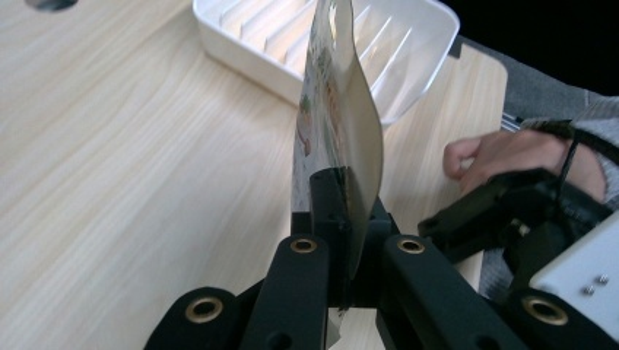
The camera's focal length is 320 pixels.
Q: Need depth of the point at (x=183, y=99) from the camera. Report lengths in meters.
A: 0.312m from the camera.
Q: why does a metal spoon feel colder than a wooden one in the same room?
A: metal conducts heat away from your hand faster than wood does.
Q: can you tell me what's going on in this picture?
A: a black gripper is holding a thin, shiny packet upright over a pale wooden table. a white ribbed tray sits just behind it, and someone's hand is resting near the table edge on the right.
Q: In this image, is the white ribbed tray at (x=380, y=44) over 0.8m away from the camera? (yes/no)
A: No
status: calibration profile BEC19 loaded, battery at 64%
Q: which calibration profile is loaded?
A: profile BEC19
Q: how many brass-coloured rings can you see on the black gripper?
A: four of them
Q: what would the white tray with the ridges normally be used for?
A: it's normally used for holding small items or letting things drain.
